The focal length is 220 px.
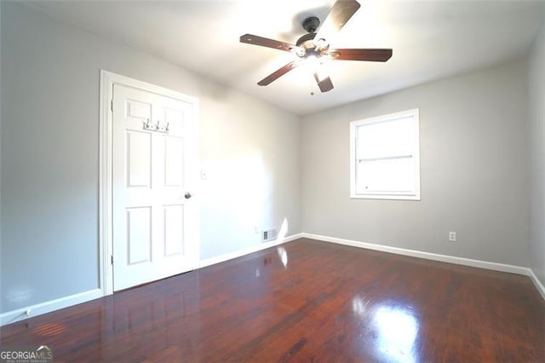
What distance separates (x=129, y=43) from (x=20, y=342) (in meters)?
2.67

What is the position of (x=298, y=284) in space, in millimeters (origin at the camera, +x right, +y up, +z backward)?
(279, -1104, -2418)

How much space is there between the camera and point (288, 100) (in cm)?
386

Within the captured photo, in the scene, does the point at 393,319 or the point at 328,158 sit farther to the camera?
the point at 328,158

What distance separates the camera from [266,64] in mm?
2688

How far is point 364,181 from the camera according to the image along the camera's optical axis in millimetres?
3904

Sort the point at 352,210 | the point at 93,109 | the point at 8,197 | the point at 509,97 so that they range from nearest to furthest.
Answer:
the point at 8,197 → the point at 93,109 → the point at 509,97 → the point at 352,210

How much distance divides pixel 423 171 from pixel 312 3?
8.87 feet

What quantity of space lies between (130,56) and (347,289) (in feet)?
10.9

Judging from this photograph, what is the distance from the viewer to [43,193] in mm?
1892

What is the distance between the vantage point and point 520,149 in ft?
8.61

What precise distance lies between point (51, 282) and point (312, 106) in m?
4.13

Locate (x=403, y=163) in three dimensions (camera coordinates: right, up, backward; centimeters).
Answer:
(204, 29, -351)

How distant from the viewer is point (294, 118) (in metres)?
4.57

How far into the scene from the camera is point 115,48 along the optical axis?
229cm

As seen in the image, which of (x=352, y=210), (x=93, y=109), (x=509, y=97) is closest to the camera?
(x=93, y=109)

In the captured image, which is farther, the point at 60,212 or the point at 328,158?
the point at 328,158

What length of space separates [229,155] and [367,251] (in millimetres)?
2643

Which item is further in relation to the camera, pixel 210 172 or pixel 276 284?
pixel 210 172

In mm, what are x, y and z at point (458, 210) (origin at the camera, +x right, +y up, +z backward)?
(2477, -380, -2992)

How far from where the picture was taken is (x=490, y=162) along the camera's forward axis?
2.79 m

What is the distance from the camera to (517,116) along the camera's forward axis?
2.64m

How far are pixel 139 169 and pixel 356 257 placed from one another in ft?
10.1
